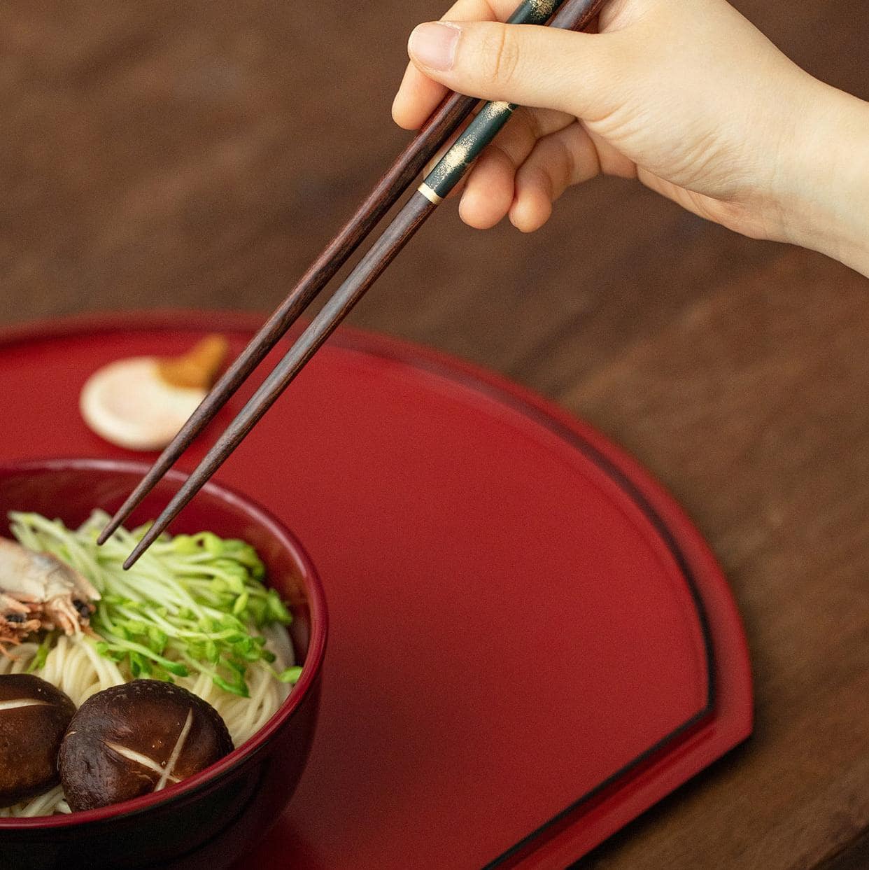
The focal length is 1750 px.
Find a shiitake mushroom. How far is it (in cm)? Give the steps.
Position in the image: (138, 742)
Edge pixels: (60, 770), (218, 714)
Size in the image = √((218 - 60)² + (770 - 714)²) = 168 px
Actual size ≈ 4.7 cm
Distance = focal length · actual size / size in the image = 1750 · 4.7 / 168 = 49.0 cm
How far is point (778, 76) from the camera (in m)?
0.571
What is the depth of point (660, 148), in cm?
59.0
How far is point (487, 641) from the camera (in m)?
0.605
